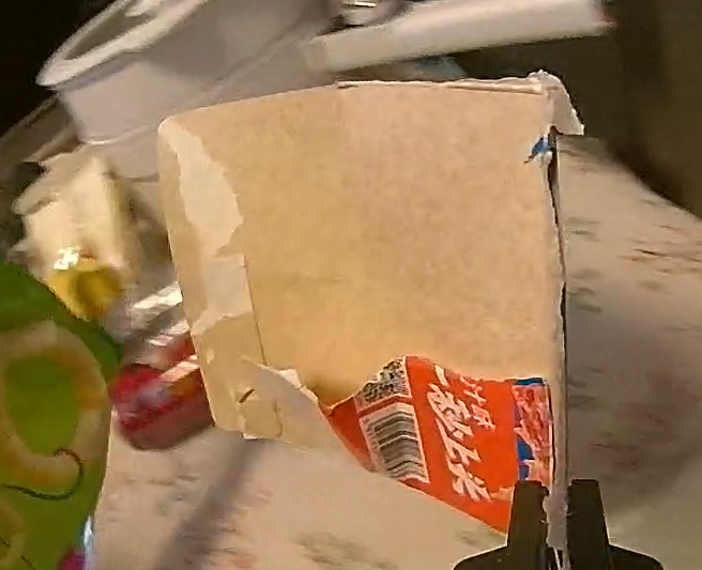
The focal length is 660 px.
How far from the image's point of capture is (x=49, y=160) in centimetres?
59.6

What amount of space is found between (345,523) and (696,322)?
0.628 ft

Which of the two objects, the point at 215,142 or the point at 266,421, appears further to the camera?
the point at 266,421

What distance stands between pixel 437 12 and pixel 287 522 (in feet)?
1.064

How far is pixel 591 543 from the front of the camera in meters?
0.093

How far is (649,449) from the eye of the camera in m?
0.253

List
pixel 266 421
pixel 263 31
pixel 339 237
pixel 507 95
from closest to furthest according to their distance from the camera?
pixel 507 95, pixel 339 237, pixel 266 421, pixel 263 31

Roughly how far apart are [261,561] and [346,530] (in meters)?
0.048

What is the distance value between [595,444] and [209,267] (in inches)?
6.83

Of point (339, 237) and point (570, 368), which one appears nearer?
point (339, 237)

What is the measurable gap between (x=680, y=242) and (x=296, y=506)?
241 millimetres

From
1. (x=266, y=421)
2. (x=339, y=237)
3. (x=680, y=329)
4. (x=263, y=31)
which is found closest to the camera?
(x=339, y=237)

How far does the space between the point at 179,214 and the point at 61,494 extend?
116 millimetres

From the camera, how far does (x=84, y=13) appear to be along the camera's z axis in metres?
0.598

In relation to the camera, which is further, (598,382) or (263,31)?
(263,31)

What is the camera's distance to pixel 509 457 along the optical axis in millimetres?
162

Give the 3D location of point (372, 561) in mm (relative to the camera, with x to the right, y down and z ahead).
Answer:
(5, 120, 272)

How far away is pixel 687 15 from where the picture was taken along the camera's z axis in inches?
16.85

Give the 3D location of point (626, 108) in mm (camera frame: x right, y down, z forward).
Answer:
(245, -168, 554)

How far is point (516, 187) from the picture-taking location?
0.137m

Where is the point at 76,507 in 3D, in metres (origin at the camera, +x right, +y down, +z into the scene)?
(-0.113, 0.081, 0.234)

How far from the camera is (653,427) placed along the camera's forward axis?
0.254 m

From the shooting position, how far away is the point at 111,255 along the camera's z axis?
46.3 cm
